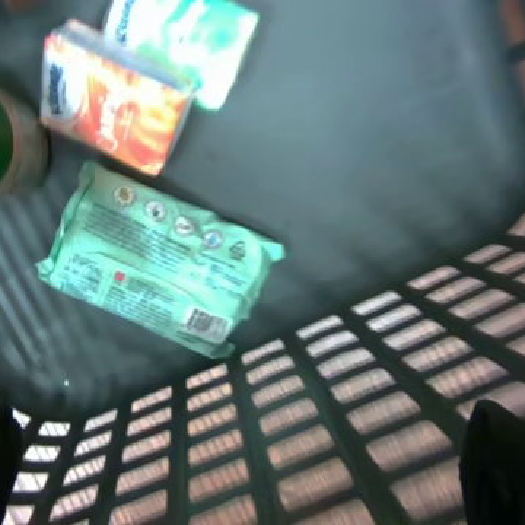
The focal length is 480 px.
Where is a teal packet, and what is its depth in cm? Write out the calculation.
Location: (150, 260)
Endpoints: (63, 219), (252, 304)
Span in pixels = √((252 - 63)² + (304 - 219)²) = 207 px
True span ≈ 12.2 cm
Depth = focal length × true span / span in pixels = 480 × 12.2 / 207 = 28.3 cm
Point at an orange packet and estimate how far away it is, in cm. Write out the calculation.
Location: (115, 104)
Endpoints: (44, 65), (179, 130)
Span in pixels = √((179 - 44)² + (130 - 65)²) = 150 px
True span ≈ 7.7 cm
Depth = focal length × true span / span in pixels = 480 × 7.7 / 150 = 24.6 cm
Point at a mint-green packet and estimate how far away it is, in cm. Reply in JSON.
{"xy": [193, 34], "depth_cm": 25.4}
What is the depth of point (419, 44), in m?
0.279
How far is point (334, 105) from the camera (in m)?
0.285
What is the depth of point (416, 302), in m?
0.257
